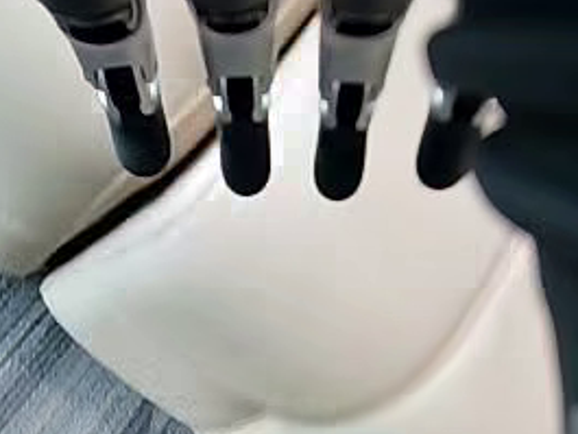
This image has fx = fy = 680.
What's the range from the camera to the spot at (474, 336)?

It's 15.0 inches away.

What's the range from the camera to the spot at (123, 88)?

It's 6.0 inches away.

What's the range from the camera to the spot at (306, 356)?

It's 15.7 inches away.

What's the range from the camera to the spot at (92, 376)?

It's 26.6 inches away.

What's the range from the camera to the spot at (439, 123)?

It's 5.8 inches away.

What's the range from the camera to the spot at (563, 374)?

It's 2.5 inches away.

